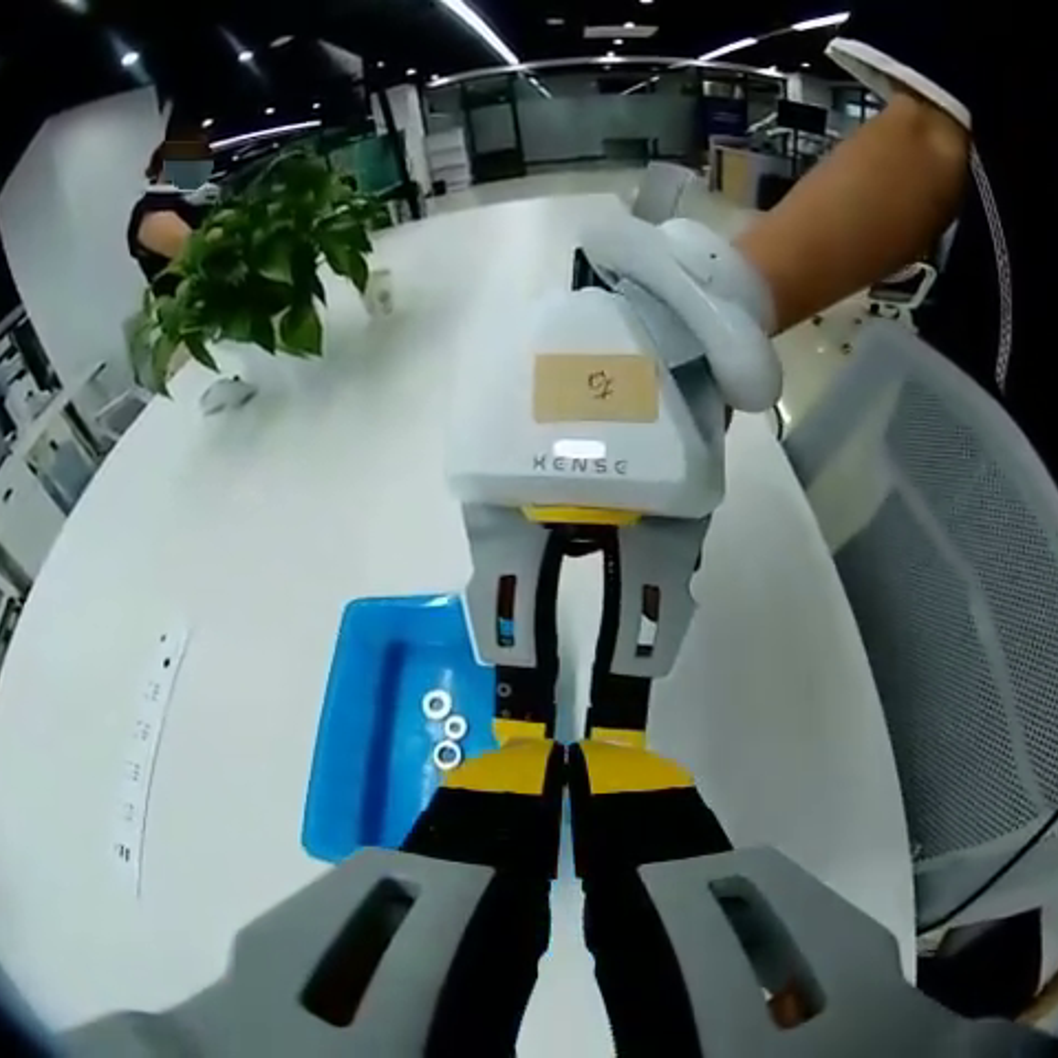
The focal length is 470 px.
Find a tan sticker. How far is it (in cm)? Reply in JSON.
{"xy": [580, 386], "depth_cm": 9.0}
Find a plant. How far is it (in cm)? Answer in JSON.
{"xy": [247, 270], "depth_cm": 38.0}
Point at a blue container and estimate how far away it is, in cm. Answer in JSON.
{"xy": [404, 649], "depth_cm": 30.8}
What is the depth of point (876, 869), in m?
0.175
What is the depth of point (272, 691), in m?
0.294
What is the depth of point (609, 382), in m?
0.090
